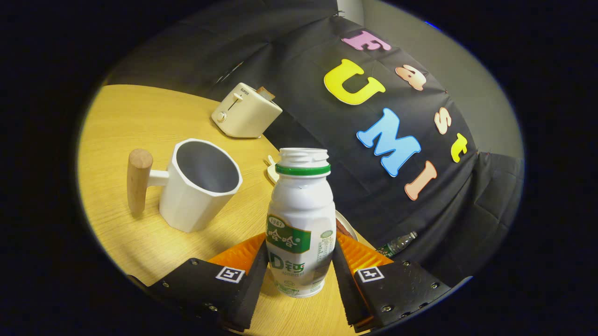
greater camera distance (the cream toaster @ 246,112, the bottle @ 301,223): cream toaster
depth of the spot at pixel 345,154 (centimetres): 80
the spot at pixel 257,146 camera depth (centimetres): 60
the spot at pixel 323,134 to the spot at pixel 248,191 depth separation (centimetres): 46
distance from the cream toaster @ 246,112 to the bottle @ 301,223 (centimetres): 46
